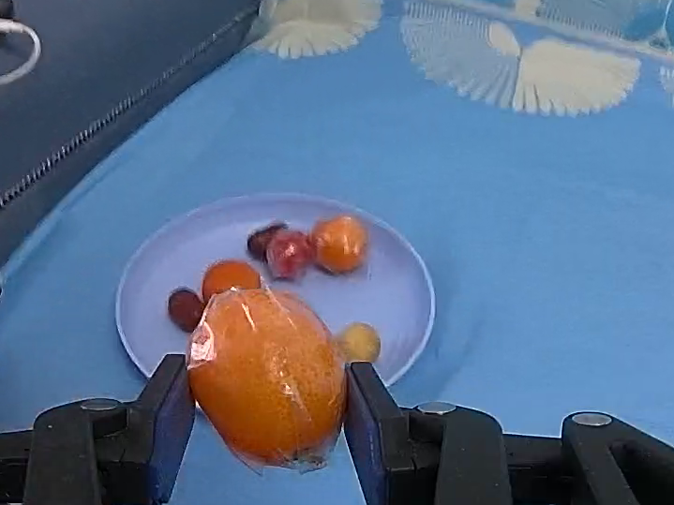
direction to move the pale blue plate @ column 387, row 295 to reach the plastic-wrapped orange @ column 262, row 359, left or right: left
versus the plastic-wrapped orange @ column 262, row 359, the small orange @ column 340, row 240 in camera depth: farther
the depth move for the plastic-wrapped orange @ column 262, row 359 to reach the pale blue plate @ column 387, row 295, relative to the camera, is farther
